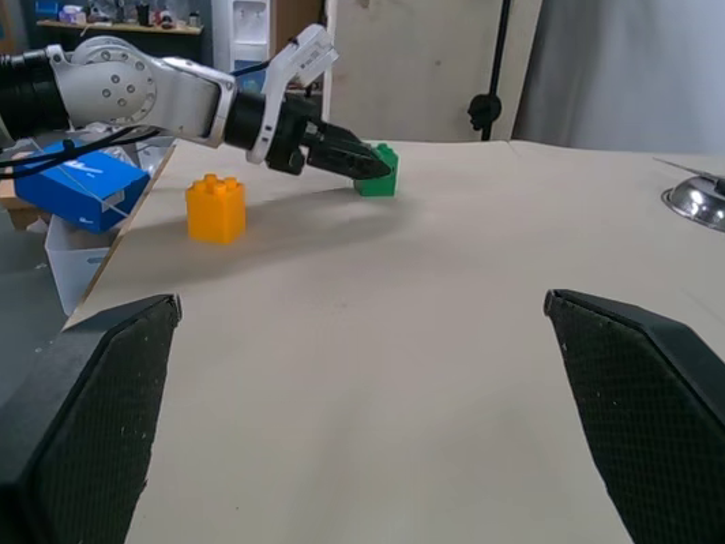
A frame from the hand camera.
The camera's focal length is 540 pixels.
Based on this photo, what's the distance between pixel (428,6) and pixel (130,490), in centimeters?
approx 100.3 cm
Based on this photo, what's the distance between pixel (267,310) and pixel (331,145), in centimeters?
approx 16.9 cm
Based on this photo, what's the distance between pixel (130,507) and pixel (705,457), in centimeters?
approx 7.6 cm
